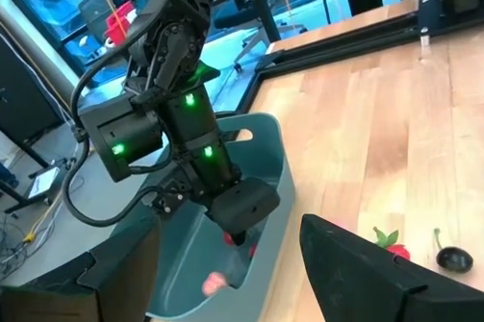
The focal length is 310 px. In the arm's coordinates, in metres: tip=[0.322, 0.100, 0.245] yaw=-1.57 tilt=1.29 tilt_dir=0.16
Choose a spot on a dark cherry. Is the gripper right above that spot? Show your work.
Dark cherry: pixel (454, 260)
Spot straight below the gripper: below the picture
Gap right in the picture ≈ 0.117 m
Gap up in the picture ≈ 0.097 m
Picture right, in the arm's axes = (cos(yaw), sin(yaw)) = (cos(-1.57), sin(-1.57)) = (0.001, -1.000)
Picture up, in the arm's axes = (-sin(yaw), cos(yaw)) = (1.000, 0.001)
Move = gap right * picture right + gap up * picture up = 0.117 * (0.001, -1.000) + 0.097 * (1.000, 0.001) = (0.097, -0.117) m
Target = tip + move = (0.322, 0.100) + (0.097, -0.117) = (0.419, -0.017) m
Distance to move = sqrt(0.097^2 + (-0.117)^2) = 0.152 m
Lined up (within 0.02 m)? 0.152 >= 0.02, so no
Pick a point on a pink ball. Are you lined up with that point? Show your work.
Pink ball: pixel (215, 278)
Spot straight below the gripper: below the picture
Gap right in the picture ≈ -0.118 m
Gap up in the picture ≈ 0.147 m
Picture right, in the arm's axes = (cos(yaw), sin(yaw)) = (cos(-1.57), sin(-1.57)) = (0.001, -1.000)
Picture up, in the arm's axes = (-sin(yaw), cos(yaw)) = (1.000, 0.001)
Move = gap right * picture right + gap up * picture up = -0.118 * (0.001, -1.000) + 0.147 * (1.000, 0.001) = (0.147, 0.118) m
Target = tip + move = (0.322, 0.100) + (0.147, 0.118) = (0.469, 0.218) m
Distance to move = sqrt(0.147^2 + 0.118^2) = 0.189 m
Lined up (within 0.02 m)? 0.189 >= 0.02, so no
